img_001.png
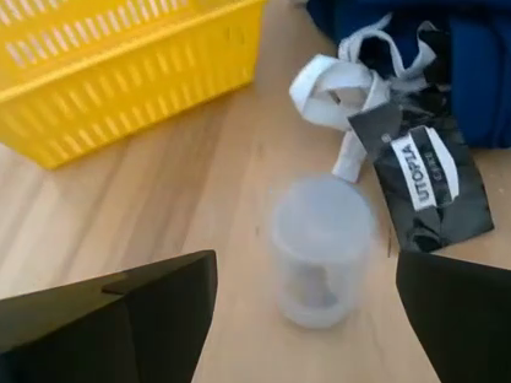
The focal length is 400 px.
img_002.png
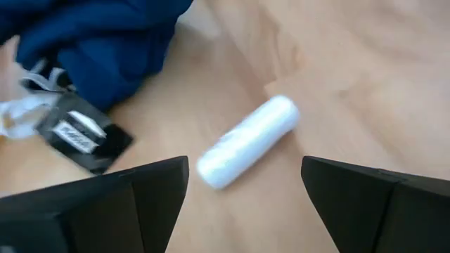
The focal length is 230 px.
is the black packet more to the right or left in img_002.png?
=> left
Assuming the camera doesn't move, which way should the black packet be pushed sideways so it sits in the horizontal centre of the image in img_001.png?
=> left
